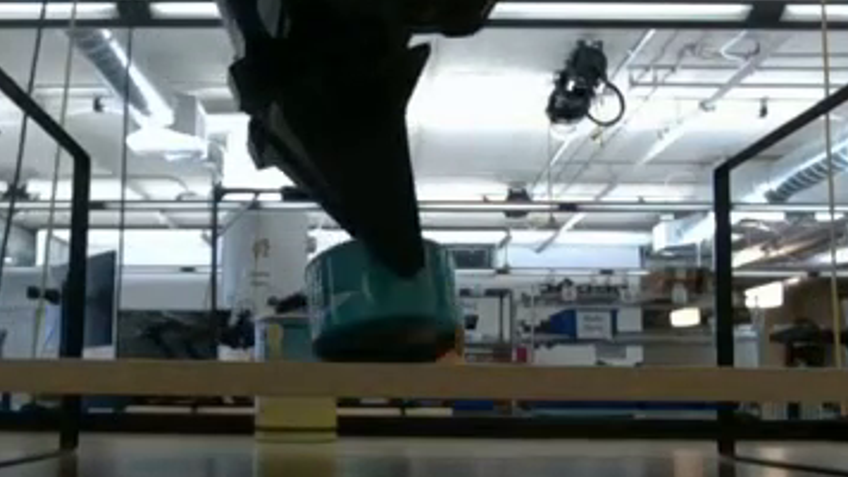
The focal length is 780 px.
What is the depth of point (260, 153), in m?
0.35
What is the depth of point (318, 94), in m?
0.26
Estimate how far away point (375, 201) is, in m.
0.28
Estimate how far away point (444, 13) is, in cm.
31.8
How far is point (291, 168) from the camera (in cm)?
30.7
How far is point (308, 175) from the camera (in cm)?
30.6
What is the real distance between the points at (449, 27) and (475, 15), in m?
0.01
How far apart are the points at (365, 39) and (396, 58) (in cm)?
1.2
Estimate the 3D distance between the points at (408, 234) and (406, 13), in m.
0.10
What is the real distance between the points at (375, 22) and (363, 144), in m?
0.04
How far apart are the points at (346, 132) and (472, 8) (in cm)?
8.6
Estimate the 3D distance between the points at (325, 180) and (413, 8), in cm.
8.7
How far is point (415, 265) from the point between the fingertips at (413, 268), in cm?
0.9
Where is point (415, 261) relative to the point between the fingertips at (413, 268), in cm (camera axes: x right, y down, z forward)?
0.0, -0.2, -0.9
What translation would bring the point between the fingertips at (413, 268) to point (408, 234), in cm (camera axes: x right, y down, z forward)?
-0.3, -1.2, -1.2
